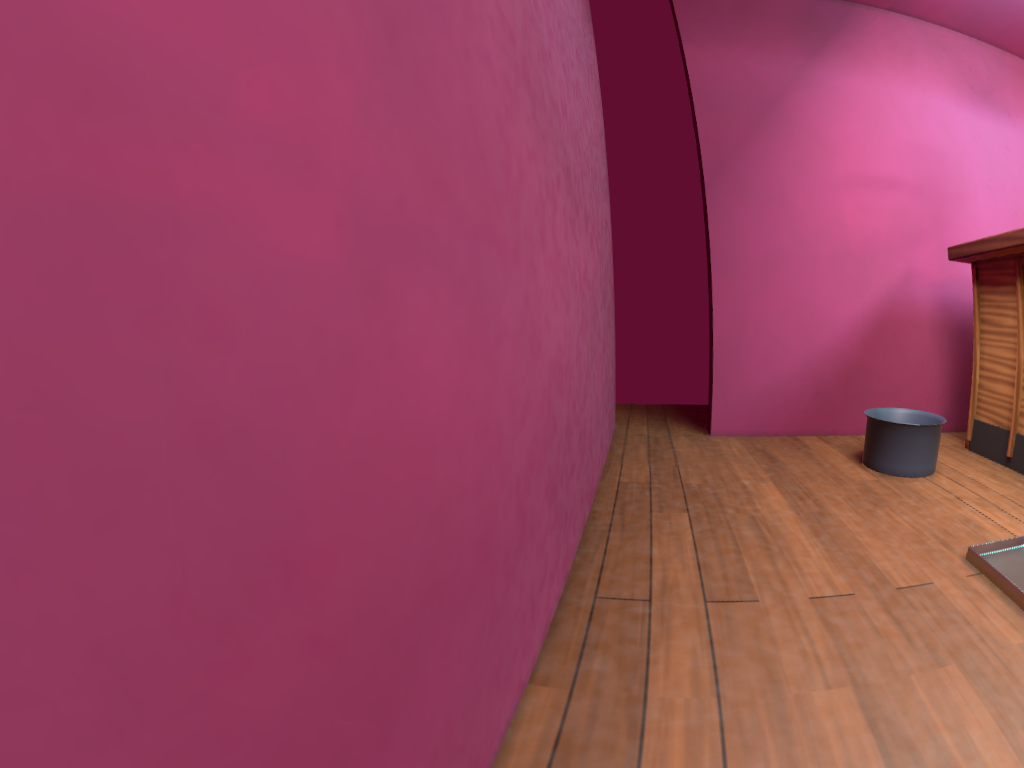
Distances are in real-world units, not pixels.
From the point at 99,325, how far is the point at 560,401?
829 mm

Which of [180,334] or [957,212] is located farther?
[957,212]

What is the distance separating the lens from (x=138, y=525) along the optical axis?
0.12 m

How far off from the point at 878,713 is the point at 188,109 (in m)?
1.03

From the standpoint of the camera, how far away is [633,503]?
1516 mm

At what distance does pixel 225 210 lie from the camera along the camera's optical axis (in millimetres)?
154

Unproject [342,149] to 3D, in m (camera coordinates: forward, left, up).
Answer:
(0.227, 0.100, 0.139)

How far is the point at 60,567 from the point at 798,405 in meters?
2.81

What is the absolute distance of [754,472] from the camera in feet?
5.66

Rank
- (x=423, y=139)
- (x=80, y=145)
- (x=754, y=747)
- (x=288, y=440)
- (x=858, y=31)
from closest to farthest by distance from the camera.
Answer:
(x=80, y=145), (x=288, y=440), (x=423, y=139), (x=754, y=747), (x=858, y=31)

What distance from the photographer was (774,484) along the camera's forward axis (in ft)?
5.11

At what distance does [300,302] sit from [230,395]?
6.4 centimetres

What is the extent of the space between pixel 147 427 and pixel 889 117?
3.51 m

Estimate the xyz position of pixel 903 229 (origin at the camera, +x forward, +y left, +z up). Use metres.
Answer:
(1.885, -2.402, 0.948)

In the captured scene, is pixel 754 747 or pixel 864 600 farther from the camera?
pixel 864 600

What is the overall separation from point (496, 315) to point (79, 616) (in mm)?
468

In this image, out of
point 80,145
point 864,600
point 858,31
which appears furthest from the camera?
point 858,31

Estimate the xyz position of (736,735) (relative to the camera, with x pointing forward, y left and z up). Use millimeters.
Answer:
(481, -349, -546)

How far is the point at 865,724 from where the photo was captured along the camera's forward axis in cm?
40.6

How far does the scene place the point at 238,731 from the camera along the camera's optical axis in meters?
0.14

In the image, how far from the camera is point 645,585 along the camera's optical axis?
0.98 m

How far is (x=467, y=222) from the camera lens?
16.44 inches

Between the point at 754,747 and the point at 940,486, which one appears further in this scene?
the point at 940,486
